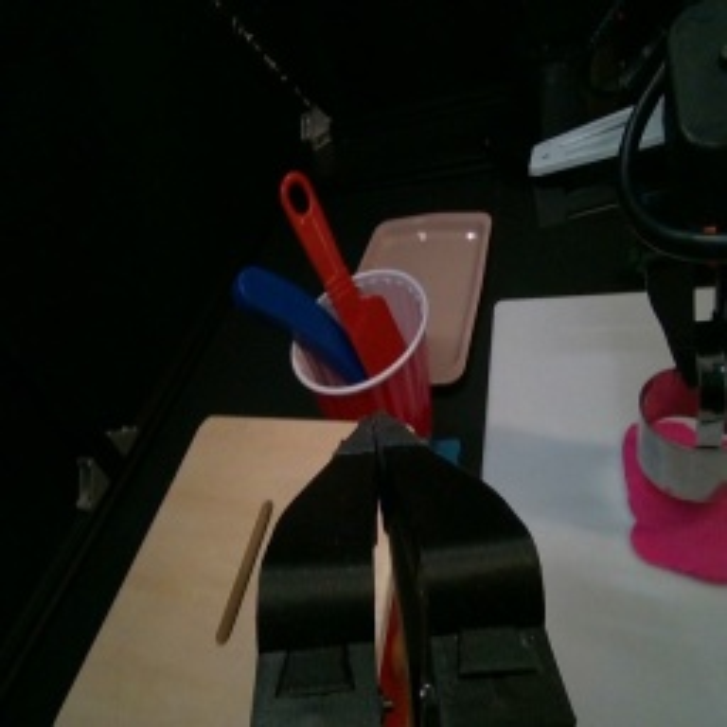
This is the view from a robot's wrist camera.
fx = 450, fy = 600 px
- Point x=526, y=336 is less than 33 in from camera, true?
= yes
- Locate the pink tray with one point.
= x=438, y=265
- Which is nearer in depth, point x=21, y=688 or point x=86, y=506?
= point x=21, y=688
